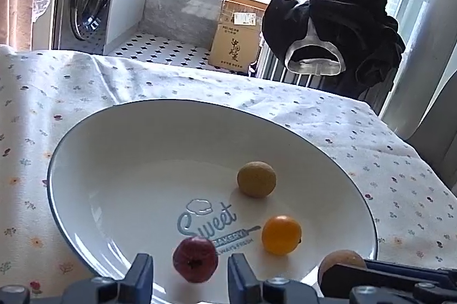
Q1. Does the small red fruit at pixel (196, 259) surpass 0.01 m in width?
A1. yes

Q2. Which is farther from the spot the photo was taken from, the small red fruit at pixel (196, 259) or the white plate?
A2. the white plate

